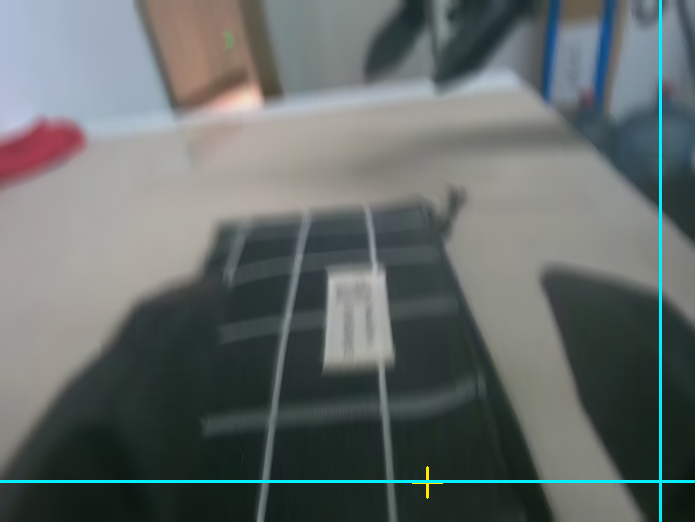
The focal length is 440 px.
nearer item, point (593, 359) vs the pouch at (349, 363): Point (593, 359).
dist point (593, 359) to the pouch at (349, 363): 0.10m.
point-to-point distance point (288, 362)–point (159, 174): 0.37m.
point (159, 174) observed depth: 0.46m.
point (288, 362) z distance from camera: 0.17m.
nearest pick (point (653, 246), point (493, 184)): Point (653, 246).
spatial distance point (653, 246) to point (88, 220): 0.41m.
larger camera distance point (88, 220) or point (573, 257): Point (88, 220).
